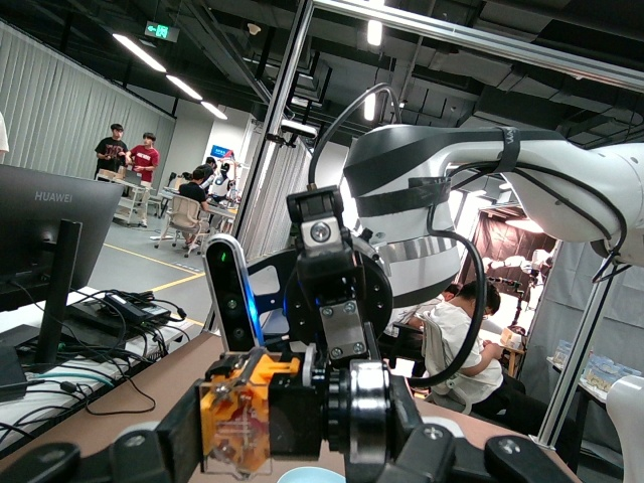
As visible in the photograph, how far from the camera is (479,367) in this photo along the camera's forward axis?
1794mm

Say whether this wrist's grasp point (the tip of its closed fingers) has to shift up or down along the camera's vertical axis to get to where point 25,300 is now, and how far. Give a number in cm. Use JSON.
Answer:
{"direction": "down", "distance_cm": 6.3}

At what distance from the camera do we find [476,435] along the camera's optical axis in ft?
3.579

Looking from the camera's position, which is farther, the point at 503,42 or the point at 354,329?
the point at 503,42

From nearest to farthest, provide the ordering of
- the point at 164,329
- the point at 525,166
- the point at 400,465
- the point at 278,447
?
1. the point at 400,465
2. the point at 278,447
3. the point at 525,166
4. the point at 164,329

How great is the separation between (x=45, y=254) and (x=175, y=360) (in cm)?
43.3

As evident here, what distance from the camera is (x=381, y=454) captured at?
13.6 cm

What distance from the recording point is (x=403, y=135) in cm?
37.8

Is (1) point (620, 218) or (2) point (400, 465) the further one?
(1) point (620, 218)

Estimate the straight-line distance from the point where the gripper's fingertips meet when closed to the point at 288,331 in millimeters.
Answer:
106

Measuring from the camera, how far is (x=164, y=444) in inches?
4.51

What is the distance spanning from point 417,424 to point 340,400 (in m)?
0.033

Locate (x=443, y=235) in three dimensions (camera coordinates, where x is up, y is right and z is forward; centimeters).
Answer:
(1.0, 11.6, 38.3)

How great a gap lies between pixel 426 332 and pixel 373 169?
173.7 centimetres

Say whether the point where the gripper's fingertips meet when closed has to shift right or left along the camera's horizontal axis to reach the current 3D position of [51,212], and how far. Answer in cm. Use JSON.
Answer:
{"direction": "left", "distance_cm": 61.1}

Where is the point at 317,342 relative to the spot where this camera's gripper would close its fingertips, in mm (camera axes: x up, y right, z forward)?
(-2, 5, 94)

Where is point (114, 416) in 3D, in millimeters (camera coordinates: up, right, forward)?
(-347, -431, 789)

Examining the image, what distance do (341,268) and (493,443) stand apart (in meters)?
0.134

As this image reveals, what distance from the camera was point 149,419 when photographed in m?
0.813

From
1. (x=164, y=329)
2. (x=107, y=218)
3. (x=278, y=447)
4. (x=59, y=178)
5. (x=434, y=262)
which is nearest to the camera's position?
(x=278, y=447)

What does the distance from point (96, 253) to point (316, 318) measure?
1097 mm

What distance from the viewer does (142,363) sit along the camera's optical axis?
1.046m

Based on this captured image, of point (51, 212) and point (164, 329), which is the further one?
point (164, 329)

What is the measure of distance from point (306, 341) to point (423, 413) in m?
0.966

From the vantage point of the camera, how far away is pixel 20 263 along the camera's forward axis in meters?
0.839

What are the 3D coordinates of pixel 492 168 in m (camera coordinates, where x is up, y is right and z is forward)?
(0.084, 0.181, 0.420)

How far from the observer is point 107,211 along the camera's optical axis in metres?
1.090
